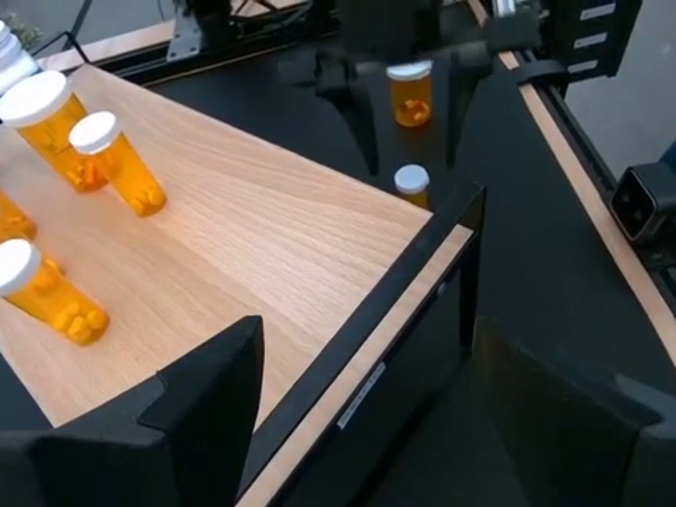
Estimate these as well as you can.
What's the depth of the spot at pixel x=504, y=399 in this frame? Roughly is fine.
4 in

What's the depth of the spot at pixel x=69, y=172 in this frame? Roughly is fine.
12 in

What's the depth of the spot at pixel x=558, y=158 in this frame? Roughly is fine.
17 in

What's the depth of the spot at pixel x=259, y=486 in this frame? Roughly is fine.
7 in

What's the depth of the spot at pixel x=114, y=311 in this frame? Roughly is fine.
10 in

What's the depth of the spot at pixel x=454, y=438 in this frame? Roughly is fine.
12 in

